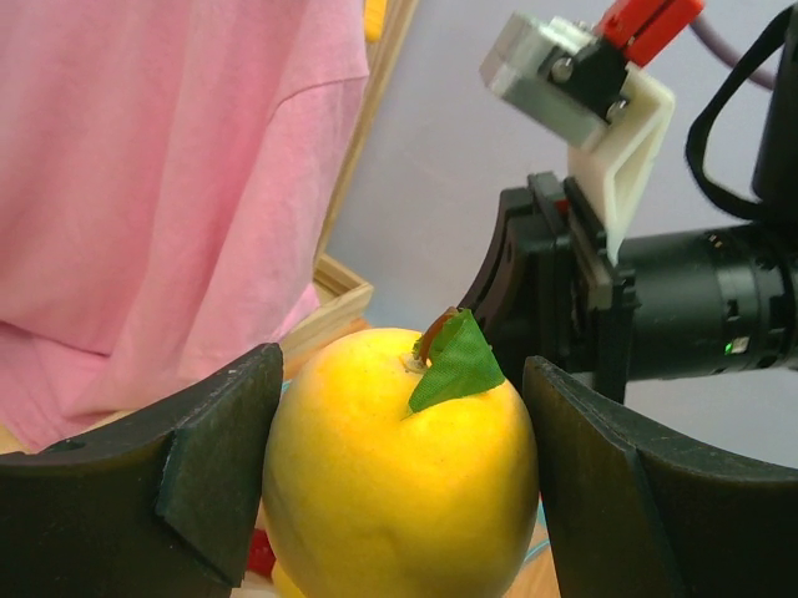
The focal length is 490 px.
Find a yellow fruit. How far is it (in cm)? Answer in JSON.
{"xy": [392, 501], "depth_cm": 9.9}
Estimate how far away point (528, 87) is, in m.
0.139
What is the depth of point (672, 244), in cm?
17.7
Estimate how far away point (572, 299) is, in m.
0.162
